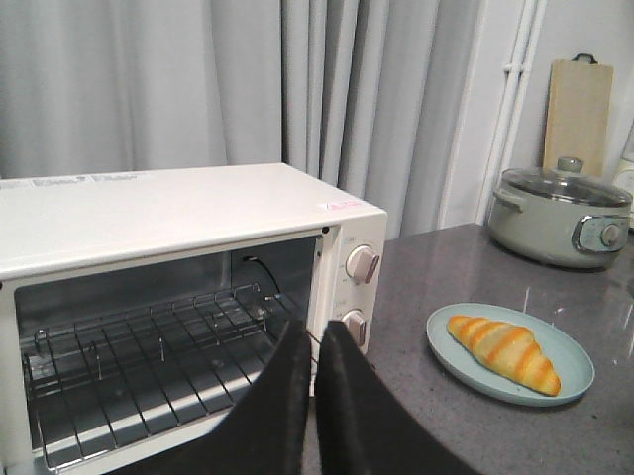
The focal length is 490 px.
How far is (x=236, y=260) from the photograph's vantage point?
0.622 metres

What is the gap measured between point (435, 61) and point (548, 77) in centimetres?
32.3

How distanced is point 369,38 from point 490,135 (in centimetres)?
40.3

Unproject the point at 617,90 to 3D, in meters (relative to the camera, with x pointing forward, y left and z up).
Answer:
(1.226, -0.746, 0.317)

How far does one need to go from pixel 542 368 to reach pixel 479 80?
2.080 feet

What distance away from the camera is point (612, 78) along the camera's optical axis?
3.878ft

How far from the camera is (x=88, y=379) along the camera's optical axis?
0.455 metres

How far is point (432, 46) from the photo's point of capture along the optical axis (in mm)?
912

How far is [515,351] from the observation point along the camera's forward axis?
1.882 feet

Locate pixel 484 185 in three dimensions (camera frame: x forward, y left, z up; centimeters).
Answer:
(111.0, -37.9, 7.3)

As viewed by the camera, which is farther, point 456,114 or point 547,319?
point 456,114

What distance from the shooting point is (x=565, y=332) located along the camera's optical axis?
701mm

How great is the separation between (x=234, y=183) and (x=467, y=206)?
71.8 cm

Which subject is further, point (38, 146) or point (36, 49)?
point (38, 146)

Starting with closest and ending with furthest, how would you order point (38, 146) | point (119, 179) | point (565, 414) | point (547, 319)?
point (119, 179) < point (565, 414) < point (38, 146) < point (547, 319)

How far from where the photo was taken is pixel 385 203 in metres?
0.979

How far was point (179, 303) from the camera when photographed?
58.5 centimetres

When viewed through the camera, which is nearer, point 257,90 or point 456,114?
point 257,90

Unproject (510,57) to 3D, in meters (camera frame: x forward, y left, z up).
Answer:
(1.013, -0.397, 0.329)

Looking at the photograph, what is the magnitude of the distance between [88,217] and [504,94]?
902 millimetres

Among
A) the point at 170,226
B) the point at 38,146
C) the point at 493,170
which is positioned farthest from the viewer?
the point at 493,170

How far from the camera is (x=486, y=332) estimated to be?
0.611m

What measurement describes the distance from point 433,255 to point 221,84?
0.489 m
